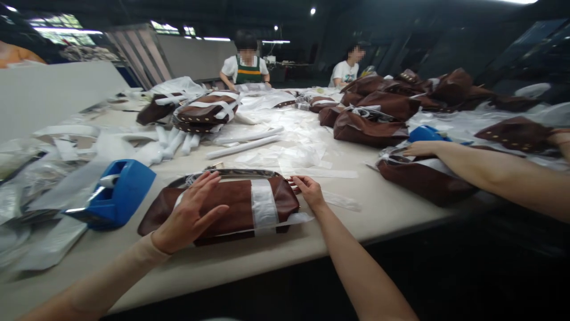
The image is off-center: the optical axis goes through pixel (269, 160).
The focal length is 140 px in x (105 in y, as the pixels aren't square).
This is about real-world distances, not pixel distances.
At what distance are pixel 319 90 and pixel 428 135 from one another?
127.4 centimetres

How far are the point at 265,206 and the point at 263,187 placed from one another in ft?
0.211

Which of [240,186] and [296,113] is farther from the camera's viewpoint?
[296,113]

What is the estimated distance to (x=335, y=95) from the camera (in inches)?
52.40

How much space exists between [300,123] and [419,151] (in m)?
0.551

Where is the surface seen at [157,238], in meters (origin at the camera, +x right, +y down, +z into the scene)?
(-0.163, 0.151, 0.208)

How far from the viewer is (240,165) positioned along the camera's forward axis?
51.5 cm

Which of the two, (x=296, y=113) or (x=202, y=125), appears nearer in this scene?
(x=202, y=125)

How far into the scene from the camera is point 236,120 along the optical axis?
2.701 feet

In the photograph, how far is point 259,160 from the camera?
542 millimetres

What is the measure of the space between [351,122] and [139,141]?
921 mm

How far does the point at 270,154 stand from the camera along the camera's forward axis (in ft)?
1.902

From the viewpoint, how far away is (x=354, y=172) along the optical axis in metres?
0.517

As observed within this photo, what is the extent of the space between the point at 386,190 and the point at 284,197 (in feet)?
1.105

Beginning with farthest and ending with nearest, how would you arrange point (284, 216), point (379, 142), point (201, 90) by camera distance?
point (201, 90)
point (379, 142)
point (284, 216)

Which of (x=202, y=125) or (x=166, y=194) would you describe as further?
(x=202, y=125)

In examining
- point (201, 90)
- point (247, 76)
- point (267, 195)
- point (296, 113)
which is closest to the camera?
point (267, 195)

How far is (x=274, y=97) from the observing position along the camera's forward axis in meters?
1.064

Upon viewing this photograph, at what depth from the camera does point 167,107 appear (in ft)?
2.242

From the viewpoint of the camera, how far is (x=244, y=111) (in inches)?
39.75

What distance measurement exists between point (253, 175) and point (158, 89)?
1.272m

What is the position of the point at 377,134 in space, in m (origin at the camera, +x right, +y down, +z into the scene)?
(0.454, -0.147, 0.603)

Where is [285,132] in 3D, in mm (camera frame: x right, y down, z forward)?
(83, -196, 745)
